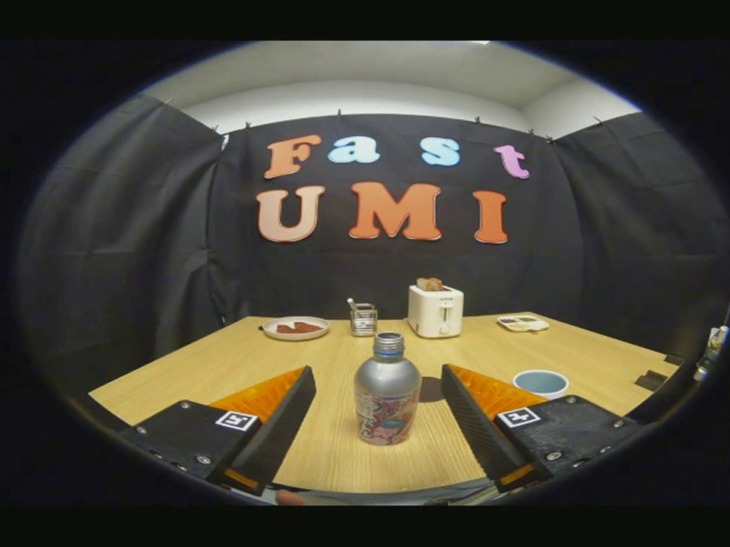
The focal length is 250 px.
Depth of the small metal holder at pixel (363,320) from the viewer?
64.0 centimeters
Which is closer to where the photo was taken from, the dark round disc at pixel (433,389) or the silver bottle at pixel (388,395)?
the silver bottle
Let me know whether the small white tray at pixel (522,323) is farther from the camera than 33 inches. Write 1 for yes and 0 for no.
0
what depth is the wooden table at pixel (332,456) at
19.2 centimeters
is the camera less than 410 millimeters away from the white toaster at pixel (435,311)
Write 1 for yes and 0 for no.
0
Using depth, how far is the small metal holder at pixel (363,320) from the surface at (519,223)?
70.9 centimeters
